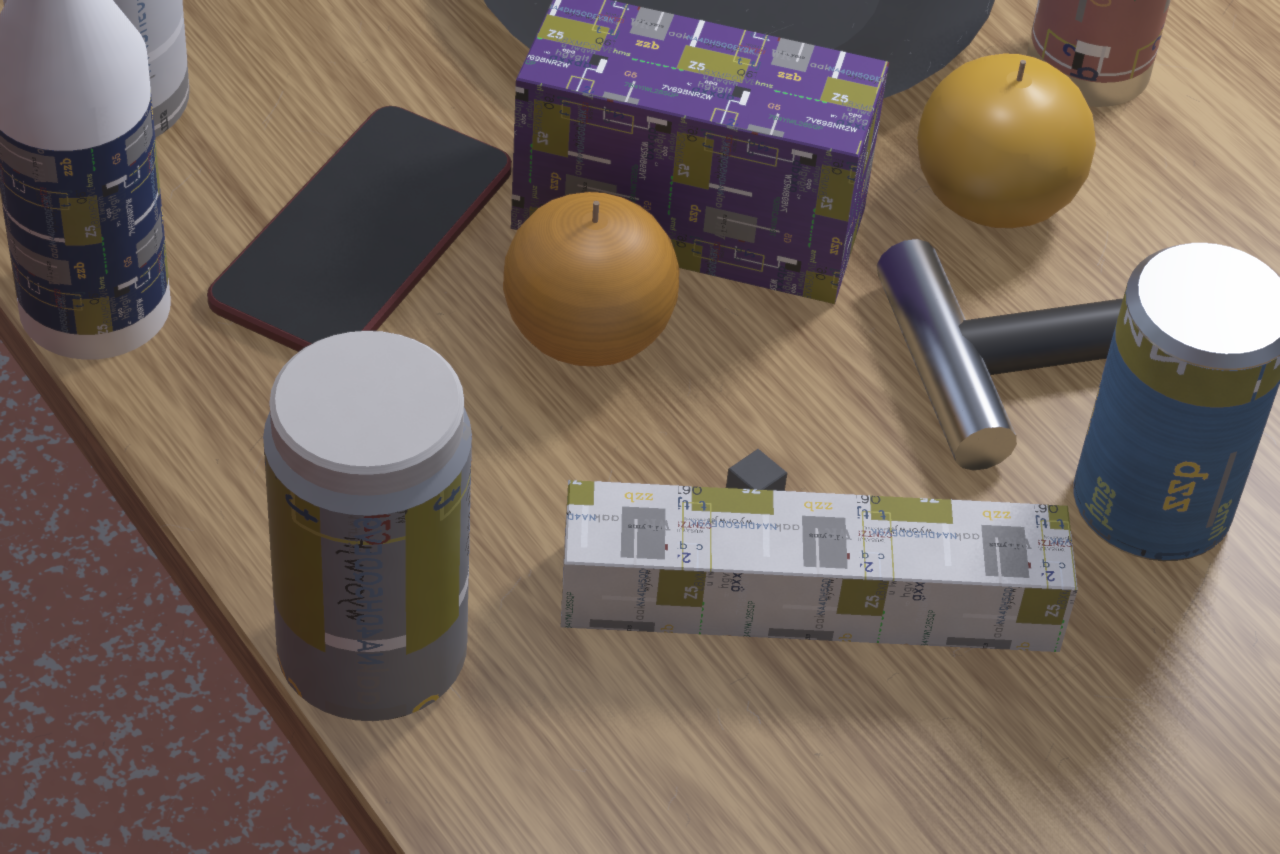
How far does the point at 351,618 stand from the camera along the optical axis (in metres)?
0.989

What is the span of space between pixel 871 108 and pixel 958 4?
0.183 metres

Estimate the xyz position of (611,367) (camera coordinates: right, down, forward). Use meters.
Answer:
(-0.012, -0.025, 1.171)

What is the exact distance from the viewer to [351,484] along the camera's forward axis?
0.938 m

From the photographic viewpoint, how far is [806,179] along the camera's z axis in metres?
1.154

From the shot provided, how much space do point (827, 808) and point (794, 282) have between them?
0.873 feet

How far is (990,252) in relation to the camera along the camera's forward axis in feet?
4.038

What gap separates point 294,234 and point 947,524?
0.322 m

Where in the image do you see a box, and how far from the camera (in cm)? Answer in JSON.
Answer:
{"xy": [703, 138], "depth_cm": 115.3}

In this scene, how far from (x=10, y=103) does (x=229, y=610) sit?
211 millimetres

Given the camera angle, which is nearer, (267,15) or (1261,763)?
(1261,763)

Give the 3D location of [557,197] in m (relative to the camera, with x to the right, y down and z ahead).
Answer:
(-0.036, -0.099, 1.200)

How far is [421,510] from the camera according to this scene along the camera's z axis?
95.3 centimetres

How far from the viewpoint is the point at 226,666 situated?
1.902 m

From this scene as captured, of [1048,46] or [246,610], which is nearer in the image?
[246,610]

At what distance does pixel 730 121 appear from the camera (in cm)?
114.6

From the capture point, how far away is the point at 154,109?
122.8 centimetres
